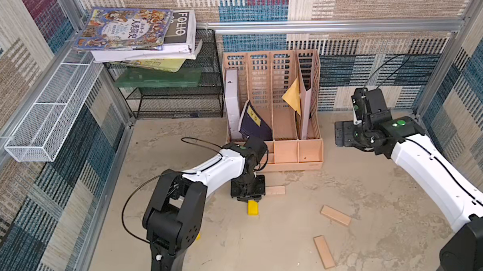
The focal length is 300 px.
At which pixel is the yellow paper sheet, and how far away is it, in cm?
(292, 96), 92.3 cm
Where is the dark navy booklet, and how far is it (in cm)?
(250, 119), 105.0 cm
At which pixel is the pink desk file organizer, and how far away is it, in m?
(285, 94), 0.922 m
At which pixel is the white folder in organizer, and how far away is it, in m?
(232, 95), 0.993 m
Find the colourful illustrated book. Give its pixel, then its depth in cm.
(113, 32), 81.9 cm
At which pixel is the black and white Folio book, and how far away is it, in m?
(181, 43), 0.810 m
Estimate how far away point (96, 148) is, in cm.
103.9
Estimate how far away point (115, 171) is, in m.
1.147
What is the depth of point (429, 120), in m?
1.211
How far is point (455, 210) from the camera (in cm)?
47.8
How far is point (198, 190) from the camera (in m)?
0.547
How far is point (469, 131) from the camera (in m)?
0.985
